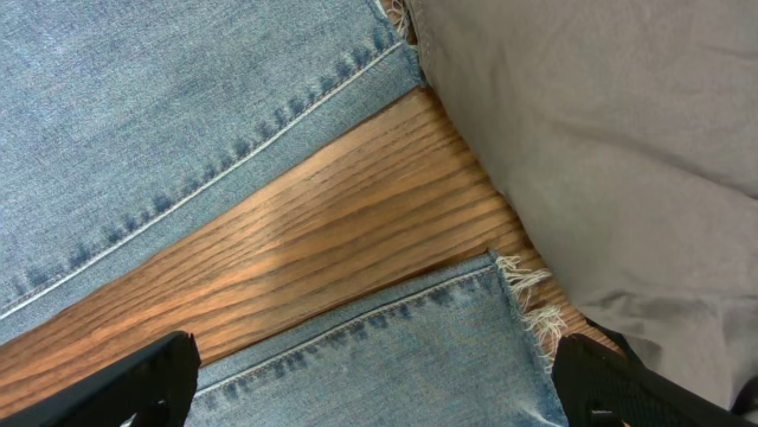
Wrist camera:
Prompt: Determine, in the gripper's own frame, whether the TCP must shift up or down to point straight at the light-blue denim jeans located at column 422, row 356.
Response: down

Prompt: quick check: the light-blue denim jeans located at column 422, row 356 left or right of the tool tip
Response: right

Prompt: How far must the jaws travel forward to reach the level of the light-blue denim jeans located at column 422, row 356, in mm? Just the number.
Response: 82

